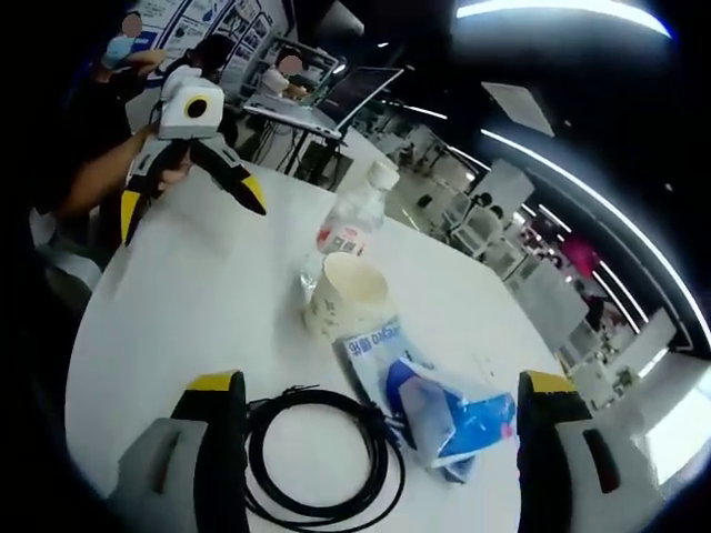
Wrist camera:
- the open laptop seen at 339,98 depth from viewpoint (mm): 578
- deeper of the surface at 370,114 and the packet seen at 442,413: surface at 370,114
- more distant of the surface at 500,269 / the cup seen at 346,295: surface at 500,269
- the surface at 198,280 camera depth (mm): 205
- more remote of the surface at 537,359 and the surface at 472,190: surface at 472,190
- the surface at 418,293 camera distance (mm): 459
